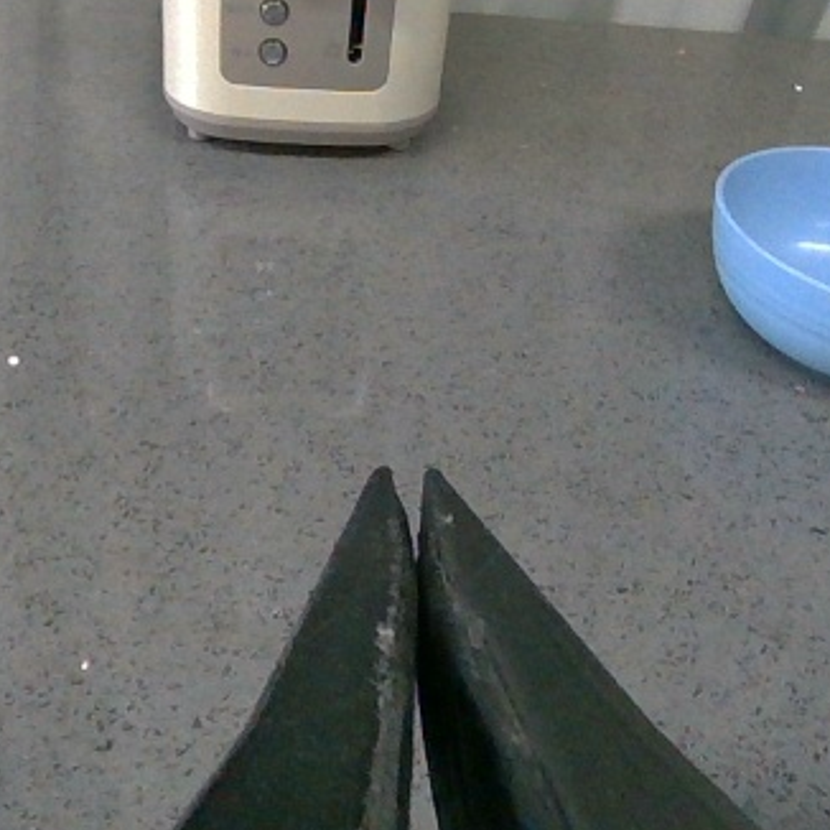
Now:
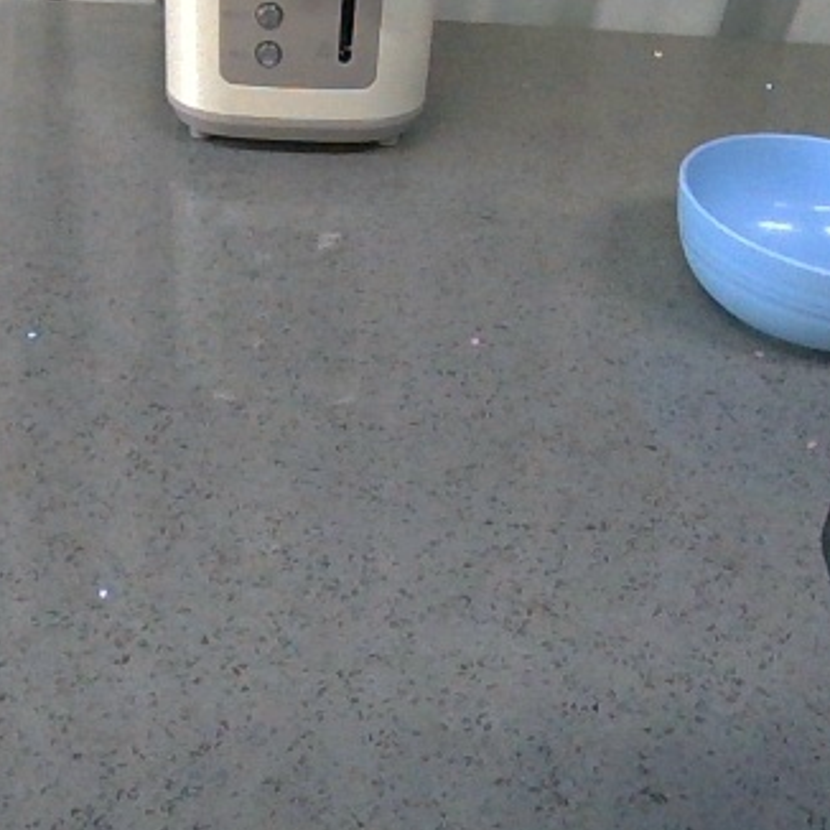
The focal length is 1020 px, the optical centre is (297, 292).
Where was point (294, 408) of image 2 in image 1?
[297, 448]
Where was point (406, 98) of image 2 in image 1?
[419, 100]
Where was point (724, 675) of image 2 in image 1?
[774, 770]
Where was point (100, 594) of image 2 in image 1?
[82, 666]
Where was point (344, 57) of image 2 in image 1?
[354, 56]
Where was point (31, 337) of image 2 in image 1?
[13, 363]
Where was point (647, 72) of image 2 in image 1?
[670, 71]
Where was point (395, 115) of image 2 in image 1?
[407, 119]
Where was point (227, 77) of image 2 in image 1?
[229, 76]
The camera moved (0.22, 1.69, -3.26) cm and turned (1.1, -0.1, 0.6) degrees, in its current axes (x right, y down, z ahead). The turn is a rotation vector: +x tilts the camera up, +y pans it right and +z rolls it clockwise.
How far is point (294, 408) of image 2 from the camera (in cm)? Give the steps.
Match in image 1: (297, 448)
Lens distortion: small
With the camera's turn undone = (297, 448) rotated by (-1.1, 0.1, -0.6) degrees = (301, 468)
Disparity in y = 468 - 408 = 60 px
Pixels from centre = 468 - 292 = 176 px
Depth = (focal length * move down - pixels from centre * move ahead) / disparity = (1020 * 1.69 - 176 * (-3.26)) / 60 = (1723.8 - (-573.76)) / 60 = 2297.56 / 60 = 38.3 cm
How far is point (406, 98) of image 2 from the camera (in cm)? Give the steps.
Match in image 1: (419, 100)
Lens distortion: small
With the camera's turn undone = (419, 100) rotated by (-1.1, 0.1, -0.6) degrees = (418, 119)
Disparity in y = 119 - 98 = 21 px
Pixels from centre = 119 - 292 = -173 px
Depth = (focal length * move down - pixels from centre * move ahead) / disparity = (1020 * 1.69 - (-173) * (-3.26)) / 21 = (1723.8 - 563.98) / 21 = 1159.82 / 21 = 55.2 cm
